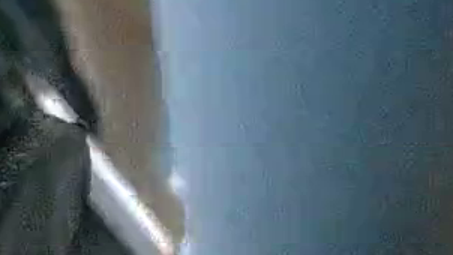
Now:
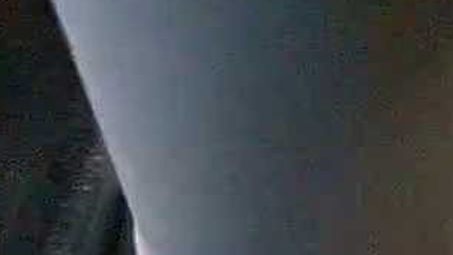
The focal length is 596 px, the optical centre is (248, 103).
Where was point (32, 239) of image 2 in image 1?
on the gripper
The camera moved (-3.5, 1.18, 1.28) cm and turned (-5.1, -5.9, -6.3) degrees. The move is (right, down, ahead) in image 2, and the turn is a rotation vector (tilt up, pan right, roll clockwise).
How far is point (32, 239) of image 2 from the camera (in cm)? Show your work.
Match in image 1: it moves with the camera, so can't triangulate
Depth by eye ≈ 6.8 cm
